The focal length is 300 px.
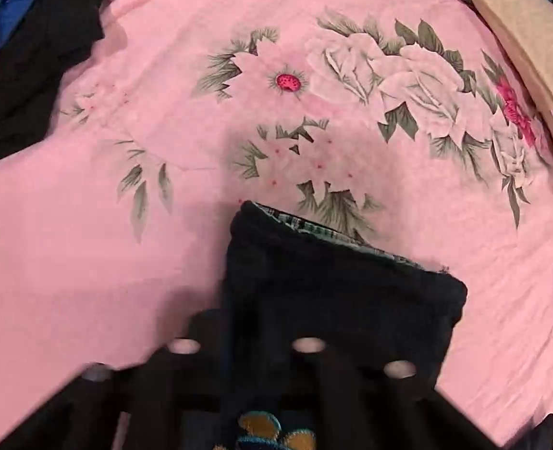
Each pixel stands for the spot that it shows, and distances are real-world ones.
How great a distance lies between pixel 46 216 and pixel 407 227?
199 millimetres

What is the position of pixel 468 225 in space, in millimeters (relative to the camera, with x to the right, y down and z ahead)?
(121, 2, 157)

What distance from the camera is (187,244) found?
0.441 ft

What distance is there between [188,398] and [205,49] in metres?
0.195

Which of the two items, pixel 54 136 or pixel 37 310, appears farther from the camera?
pixel 54 136

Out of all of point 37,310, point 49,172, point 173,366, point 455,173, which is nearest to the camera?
point 173,366

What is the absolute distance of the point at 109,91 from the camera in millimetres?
153

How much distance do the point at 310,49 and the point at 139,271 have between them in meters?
0.178

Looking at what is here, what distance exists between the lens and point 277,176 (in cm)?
15.0

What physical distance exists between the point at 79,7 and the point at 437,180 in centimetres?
26.6

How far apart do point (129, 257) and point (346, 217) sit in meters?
0.110

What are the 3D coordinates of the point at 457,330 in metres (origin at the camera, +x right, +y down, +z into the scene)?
(0.103, 0.059, 0.136)

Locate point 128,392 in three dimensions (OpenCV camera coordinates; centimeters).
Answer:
(-3.6, 4.3, 6.0)

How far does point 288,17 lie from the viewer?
7.39 inches

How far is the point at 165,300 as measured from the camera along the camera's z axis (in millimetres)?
125

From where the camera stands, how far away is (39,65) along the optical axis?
0.120 meters

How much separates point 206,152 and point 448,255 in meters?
0.147

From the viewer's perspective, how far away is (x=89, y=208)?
13.2cm

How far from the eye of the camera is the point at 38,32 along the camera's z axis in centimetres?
11.7

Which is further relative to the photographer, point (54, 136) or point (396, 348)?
point (54, 136)

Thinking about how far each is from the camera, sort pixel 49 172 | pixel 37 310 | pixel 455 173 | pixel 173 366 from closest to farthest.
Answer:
1. pixel 173 366
2. pixel 37 310
3. pixel 49 172
4. pixel 455 173

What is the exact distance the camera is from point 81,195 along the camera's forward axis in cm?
13.3
